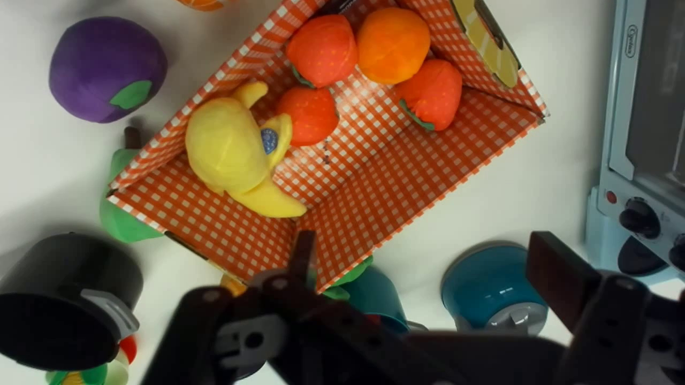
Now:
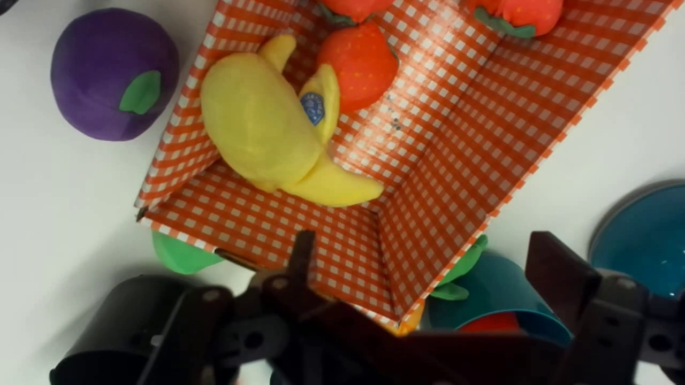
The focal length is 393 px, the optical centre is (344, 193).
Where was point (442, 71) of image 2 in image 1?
[368, 131]
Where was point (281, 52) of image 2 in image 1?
[254, 94]
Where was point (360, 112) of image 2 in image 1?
[302, 146]
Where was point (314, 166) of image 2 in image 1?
[259, 184]
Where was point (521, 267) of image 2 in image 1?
[394, 283]
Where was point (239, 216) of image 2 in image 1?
[188, 207]
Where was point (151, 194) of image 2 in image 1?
[126, 180]
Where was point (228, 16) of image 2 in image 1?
[227, 73]
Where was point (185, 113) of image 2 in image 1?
[174, 129]
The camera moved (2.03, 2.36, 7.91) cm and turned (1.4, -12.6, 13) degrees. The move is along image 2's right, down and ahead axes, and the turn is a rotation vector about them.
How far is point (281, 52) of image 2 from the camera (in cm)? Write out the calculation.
Match in image 1: (254, 94)
Lens distortion: small
Corrected for the turn = (254, 94) rotated by (-1.4, 12.6, -13) degrees = (323, 119)
Parallax in y = 119 − 52 = 67 px
Pixels from centre = 119 − 193 = -74 px
Depth = (focal length × move down − pixels from centre × move ahead) / parallax = (393 × 2.36 − (-74) × 7.91) / 67 = (927.48 − (-585.34)) / 67 = 1512.82 / 67 = 22.6 cm
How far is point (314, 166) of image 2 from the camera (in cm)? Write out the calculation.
Match in image 1: (259, 184)
Lens distortion: small
Corrected for the turn = (259, 184) rotated by (-1.4, 12.6, -13) degrees = (347, 203)
Parallax in y = 203 − 166 = 37 px
Pixels from centre = 203 − 193 = 10 px
Depth = (focal length × move down − pixels from centre × move ahead) / parallax = (393 × 2.36 − 10 × 7.91) / 37 = (927.48 − 79.1) / 37 = 848.38 / 37 = 22.9 cm
